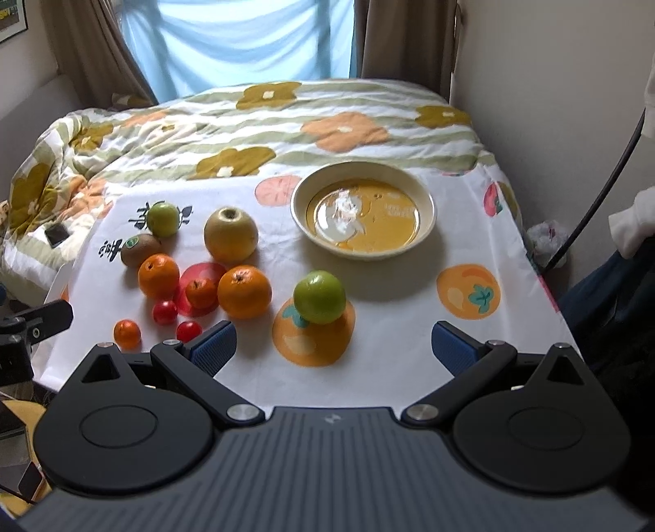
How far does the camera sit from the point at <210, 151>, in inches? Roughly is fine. 36 inches.
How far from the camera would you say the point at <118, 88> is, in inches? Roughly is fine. 50 inches.
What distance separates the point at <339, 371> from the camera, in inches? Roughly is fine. 11 inches.
